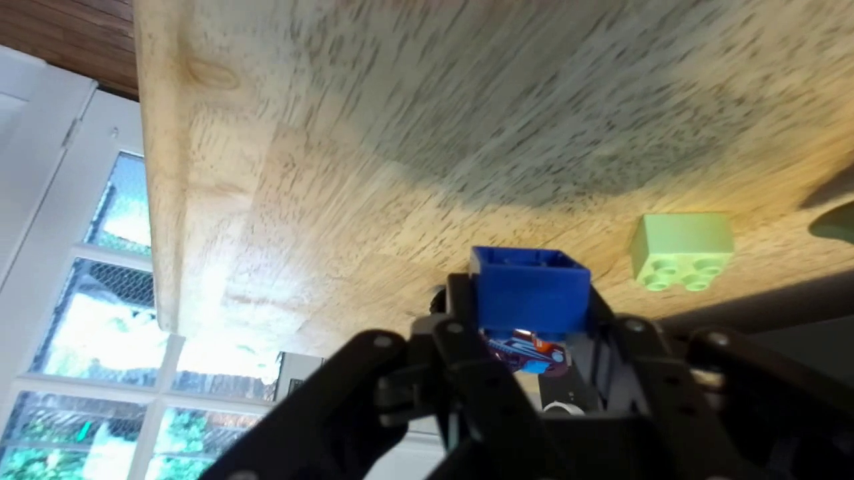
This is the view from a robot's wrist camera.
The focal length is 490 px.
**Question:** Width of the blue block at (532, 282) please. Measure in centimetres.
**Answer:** 3 cm

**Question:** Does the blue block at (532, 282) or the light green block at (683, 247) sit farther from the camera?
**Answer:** the light green block

